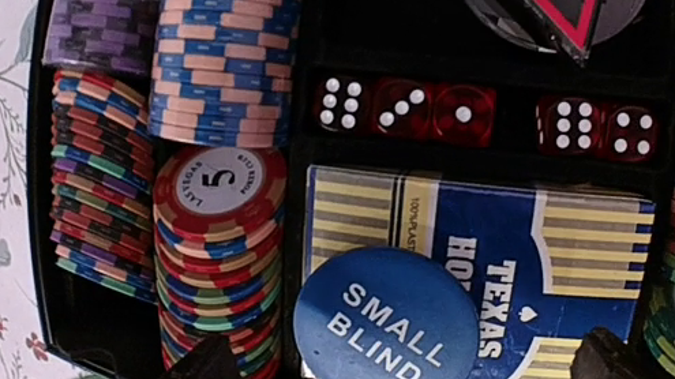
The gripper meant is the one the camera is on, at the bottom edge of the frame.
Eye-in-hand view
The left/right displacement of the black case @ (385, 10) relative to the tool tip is 0.6 cm to the left.
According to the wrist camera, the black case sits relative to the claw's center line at 6.0 cm up.
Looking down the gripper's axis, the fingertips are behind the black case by 7.4 cm.
